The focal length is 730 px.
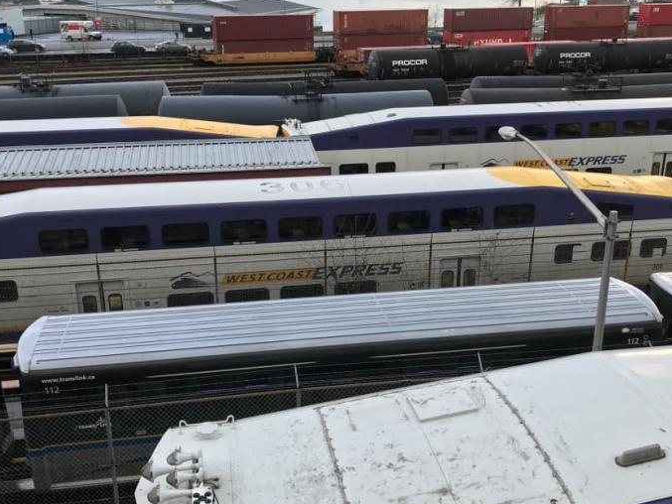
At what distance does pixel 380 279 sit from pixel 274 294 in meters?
2.61

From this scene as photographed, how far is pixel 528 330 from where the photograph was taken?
12.5 meters

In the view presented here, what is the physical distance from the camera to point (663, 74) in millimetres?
36511

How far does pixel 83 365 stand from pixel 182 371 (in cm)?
152

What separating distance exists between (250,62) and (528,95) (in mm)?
31959

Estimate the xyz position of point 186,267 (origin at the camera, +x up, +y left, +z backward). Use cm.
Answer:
(-36, 346, -1689)

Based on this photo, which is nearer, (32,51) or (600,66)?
(600,66)

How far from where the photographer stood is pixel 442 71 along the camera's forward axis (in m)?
45.9

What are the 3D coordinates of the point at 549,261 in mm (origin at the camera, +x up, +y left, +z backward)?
(-241, -5417, -18491)

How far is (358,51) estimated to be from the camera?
5133 cm

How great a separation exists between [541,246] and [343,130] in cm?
951

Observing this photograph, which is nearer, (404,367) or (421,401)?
(421,401)

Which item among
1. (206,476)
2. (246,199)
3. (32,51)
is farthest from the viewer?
(32,51)

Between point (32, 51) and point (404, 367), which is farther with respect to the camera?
point (32, 51)

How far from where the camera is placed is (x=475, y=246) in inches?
708

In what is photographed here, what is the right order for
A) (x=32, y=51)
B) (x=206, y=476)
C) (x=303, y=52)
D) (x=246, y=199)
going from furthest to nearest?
(x=32, y=51), (x=303, y=52), (x=246, y=199), (x=206, y=476)

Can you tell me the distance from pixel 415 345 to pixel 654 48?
45321mm

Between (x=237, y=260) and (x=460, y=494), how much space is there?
10795 mm

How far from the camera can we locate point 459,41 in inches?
2316

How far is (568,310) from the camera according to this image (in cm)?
1305

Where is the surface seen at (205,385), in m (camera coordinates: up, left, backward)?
(-2.16, 2.10, -11.77)

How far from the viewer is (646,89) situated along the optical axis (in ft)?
103

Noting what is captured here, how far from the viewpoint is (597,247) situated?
730 inches
